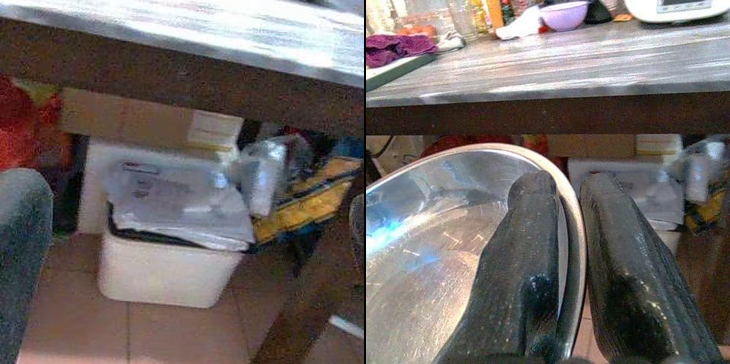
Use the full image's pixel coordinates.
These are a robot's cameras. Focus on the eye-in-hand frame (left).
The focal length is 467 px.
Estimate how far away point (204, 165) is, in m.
1.114
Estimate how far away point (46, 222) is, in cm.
9.7
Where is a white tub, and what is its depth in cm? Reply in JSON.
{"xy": [168, 260], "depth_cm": 98.2}
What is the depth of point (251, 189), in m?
1.089
